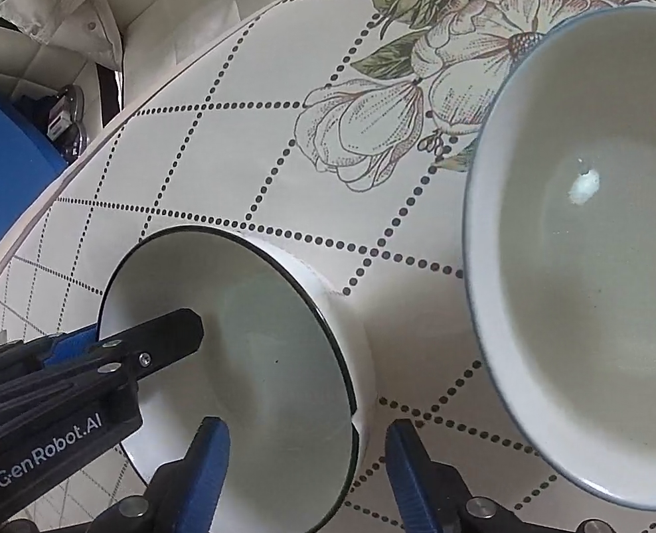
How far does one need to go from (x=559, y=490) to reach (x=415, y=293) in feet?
0.315

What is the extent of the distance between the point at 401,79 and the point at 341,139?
0.034 m

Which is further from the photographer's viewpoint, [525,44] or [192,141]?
[192,141]

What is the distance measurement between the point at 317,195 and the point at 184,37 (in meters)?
0.587

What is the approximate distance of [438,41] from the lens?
0.445 feet

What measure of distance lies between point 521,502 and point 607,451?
0.244ft

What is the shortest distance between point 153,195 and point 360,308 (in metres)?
0.125

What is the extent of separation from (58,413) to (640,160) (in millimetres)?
190

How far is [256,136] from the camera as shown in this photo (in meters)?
0.172

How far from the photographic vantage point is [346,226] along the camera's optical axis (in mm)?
156

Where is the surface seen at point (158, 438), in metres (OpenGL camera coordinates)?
(-0.068, -0.068, -0.144)

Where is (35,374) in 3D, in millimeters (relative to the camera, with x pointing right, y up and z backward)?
(-85, -29, -95)

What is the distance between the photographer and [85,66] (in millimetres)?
696

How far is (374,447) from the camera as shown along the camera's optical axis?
15.5cm

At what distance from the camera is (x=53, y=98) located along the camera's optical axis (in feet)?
2.358

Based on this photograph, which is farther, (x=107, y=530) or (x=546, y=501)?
(x=546, y=501)

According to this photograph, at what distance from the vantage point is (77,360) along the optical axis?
0.104 meters

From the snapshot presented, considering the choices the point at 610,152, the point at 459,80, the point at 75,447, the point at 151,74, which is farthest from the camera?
the point at 151,74

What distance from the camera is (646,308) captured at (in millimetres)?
109

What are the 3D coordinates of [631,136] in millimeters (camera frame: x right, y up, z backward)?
(104, 49, -108)

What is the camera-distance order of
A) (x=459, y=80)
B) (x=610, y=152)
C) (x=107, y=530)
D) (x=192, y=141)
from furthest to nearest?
(x=192, y=141) → (x=459, y=80) → (x=610, y=152) → (x=107, y=530)

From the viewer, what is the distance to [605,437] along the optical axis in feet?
0.250
